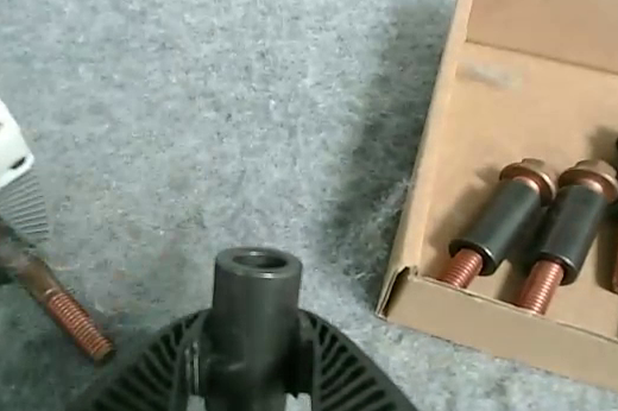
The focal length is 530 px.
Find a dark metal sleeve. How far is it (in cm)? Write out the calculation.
Position in the image: (511, 208)
Edge pixels: (481, 212), (516, 241)
Size in the image = sqrt((516 - 481)^2 + (241 - 212)^2) = 45 px
Physical size ≈ 1.4 cm
Depth = focal length * physical size / size in the image = 530 * 1.4 / 45 = 16.5 cm
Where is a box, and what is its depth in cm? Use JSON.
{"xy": [541, 80], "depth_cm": 23.6}
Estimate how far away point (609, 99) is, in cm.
23.2
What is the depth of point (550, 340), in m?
0.15
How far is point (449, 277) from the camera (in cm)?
17.3
